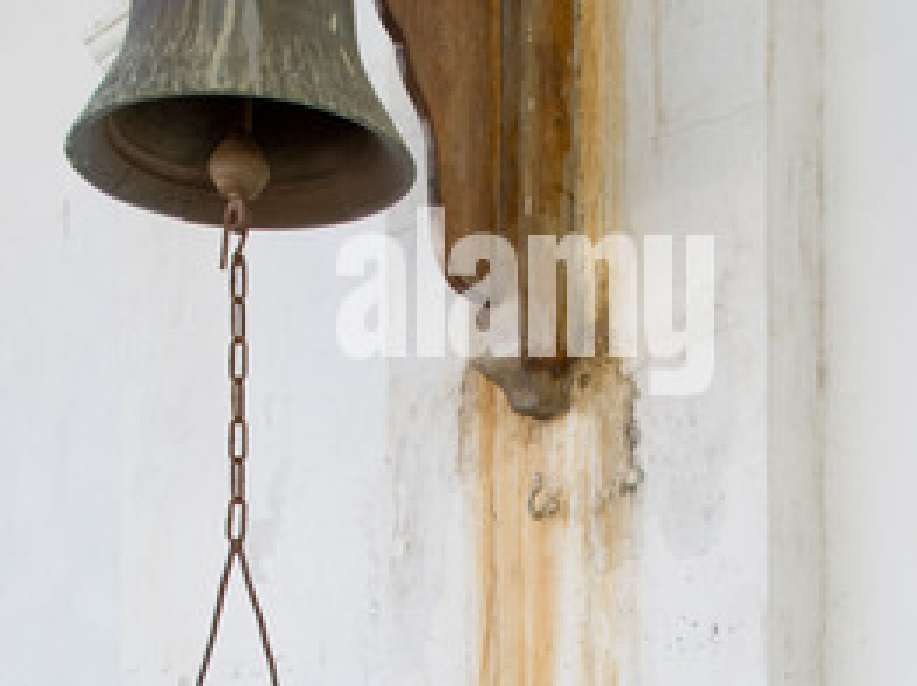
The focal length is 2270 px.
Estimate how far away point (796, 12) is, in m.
1.96
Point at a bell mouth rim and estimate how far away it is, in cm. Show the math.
Pixel: (281, 194)
Edge pixels: (68, 155), (414, 180)
Apparent size = sqrt((414 - 68)^2 + (180 - 155)^2) = 347 px
Actual size: about 30.5 cm
Depth = focal length * actual size / apparent size = 2270 * 30.5 / 347 = 199.5 cm
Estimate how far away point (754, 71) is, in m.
1.93
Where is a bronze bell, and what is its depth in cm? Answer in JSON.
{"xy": [243, 50], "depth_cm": 177.7}
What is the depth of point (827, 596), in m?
1.94
